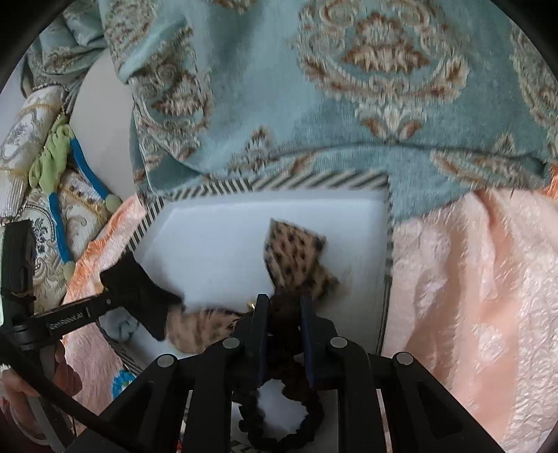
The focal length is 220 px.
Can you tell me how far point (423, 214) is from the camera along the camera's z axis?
0.165 m

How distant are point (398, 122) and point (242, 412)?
0.983 ft

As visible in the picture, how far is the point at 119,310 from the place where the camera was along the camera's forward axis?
188mm

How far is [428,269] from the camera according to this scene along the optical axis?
0.441 feet

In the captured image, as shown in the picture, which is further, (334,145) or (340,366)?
(334,145)

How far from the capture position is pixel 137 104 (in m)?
0.257

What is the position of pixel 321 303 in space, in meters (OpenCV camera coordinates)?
(0.030, 0.041, 0.154)

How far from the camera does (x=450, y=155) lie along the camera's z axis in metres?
0.167

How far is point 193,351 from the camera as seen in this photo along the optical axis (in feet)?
0.496

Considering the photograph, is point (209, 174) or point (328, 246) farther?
point (209, 174)

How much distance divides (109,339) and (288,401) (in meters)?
0.208

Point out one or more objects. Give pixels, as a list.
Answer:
- leopard-print bow hair tie [296,254]
- black fuzzy hair tie [250,424]
- blue headband [83,167]

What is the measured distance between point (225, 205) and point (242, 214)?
0.039m

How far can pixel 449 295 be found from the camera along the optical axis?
0.104m

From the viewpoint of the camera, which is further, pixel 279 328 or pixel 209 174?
pixel 209 174

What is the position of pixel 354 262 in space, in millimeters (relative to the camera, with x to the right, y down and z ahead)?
(58, 12, 162)

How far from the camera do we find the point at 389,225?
0.136m

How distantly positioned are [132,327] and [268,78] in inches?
13.54
